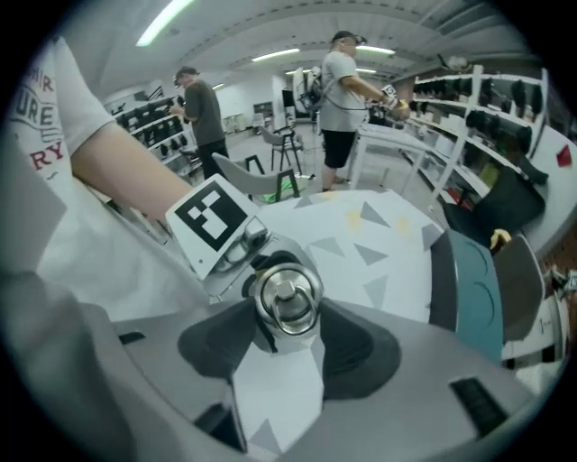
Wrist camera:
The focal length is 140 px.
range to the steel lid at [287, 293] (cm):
8.6
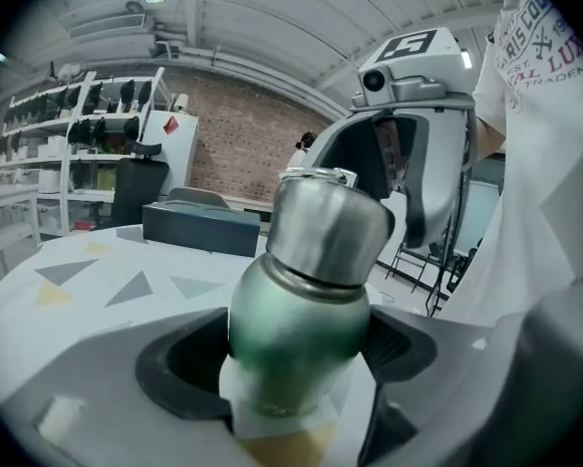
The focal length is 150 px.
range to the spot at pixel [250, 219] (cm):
32.1
